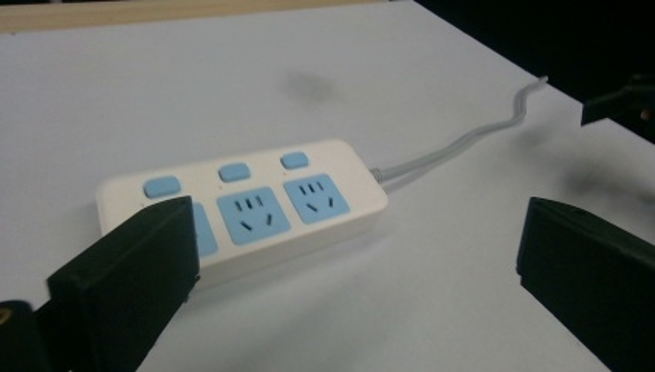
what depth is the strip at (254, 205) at The strip at (254, 205) sits about 0.20 meters away.
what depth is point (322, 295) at Point (322, 295) sits about 0.20 meters away.
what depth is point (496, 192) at Point (496, 192) sits about 0.31 meters away.
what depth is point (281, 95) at Point (281, 95) sits about 0.32 meters away.
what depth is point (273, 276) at Point (273, 276) sits about 0.20 meters away.
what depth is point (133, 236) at Point (133, 236) sits about 0.07 meters away.
